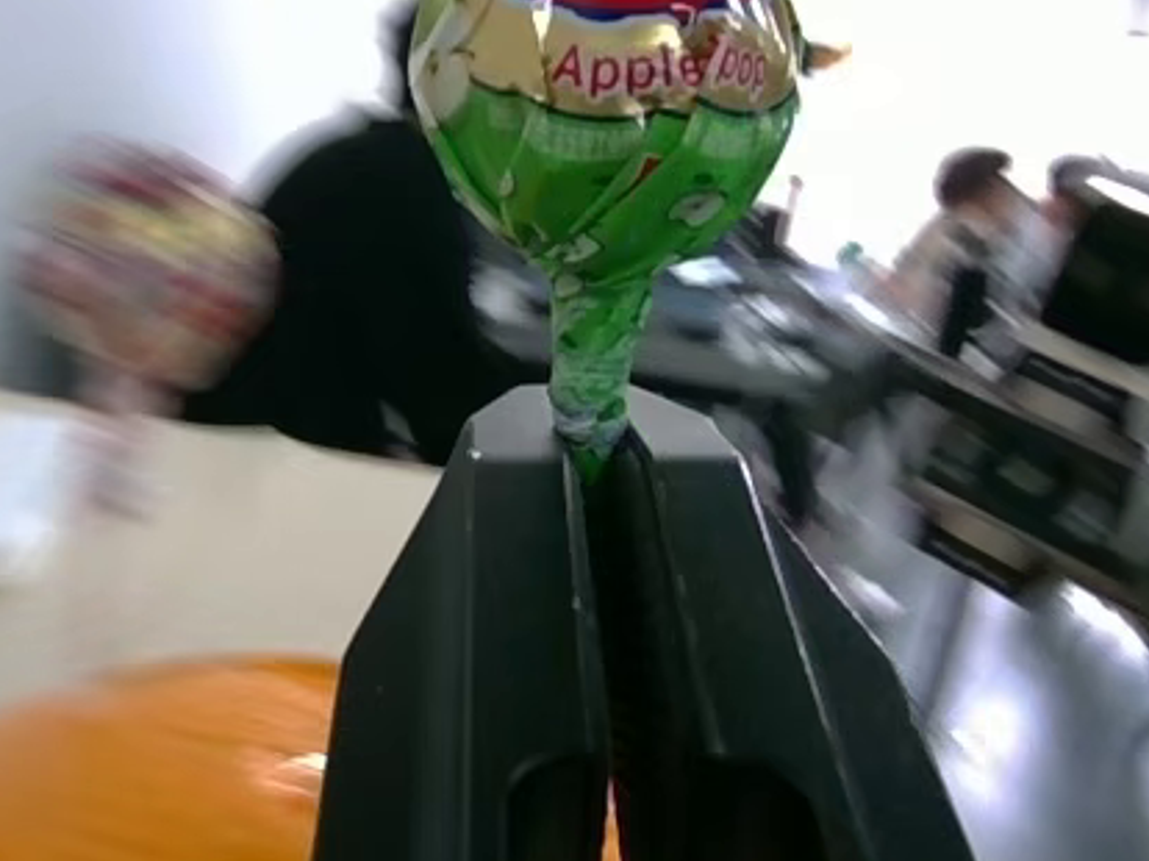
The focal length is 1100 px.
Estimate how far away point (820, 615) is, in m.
0.066
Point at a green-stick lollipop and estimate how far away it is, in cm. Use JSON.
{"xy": [611, 73], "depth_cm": 7.4}
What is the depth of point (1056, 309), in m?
0.279
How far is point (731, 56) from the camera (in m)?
0.076
